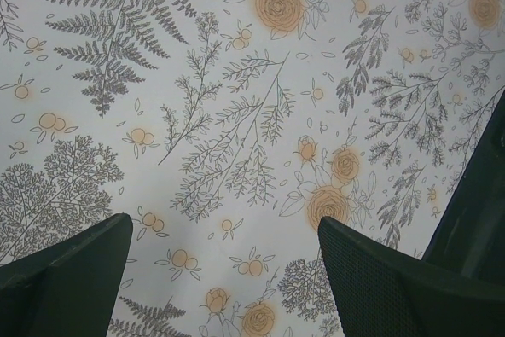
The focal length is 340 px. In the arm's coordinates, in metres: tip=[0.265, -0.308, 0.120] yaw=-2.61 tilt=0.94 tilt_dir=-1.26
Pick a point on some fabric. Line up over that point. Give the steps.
Fabric: pixel (227, 110)
Where the gripper would land: (184, 210)
Gap right in the image ~ 0.032 m
Gap up in the image ~ 0.076 m
Image right, in the arm's axes = (cos(yaw), sin(yaw)) = (cos(-2.61), sin(-2.61)) = (-0.862, -0.507)
Image up, in the arm's axes = (-sin(yaw), cos(yaw)) = (0.507, -0.862)
Move = gap right * image right + gap up * image up = 0.032 * (-0.862, -0.507) + 0.076 * (0.507, -0.862) = (0.011, -0.082) m
New position = tip + move = (0.265, -0.308) + (0.011, -0.082) = (0.276, -0.390) m
Distance to move = sqrt(0.011**2 + (-0.082)**2) = 0.083 m
Lined up before moving (within 0.02 m)? 0.083 >= 0.02, so no
